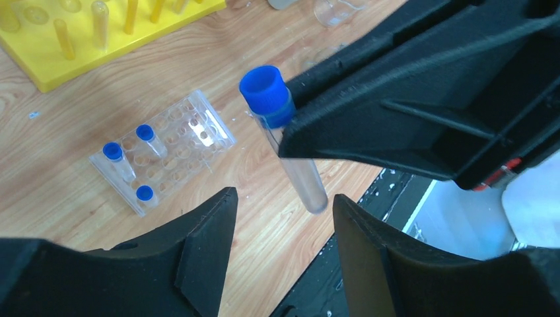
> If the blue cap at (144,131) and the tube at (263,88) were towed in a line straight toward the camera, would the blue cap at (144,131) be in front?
No
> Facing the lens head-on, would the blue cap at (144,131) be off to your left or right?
Right
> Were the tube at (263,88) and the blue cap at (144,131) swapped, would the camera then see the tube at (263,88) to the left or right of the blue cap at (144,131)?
Left
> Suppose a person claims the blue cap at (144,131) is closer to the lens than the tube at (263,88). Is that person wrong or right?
Wrong
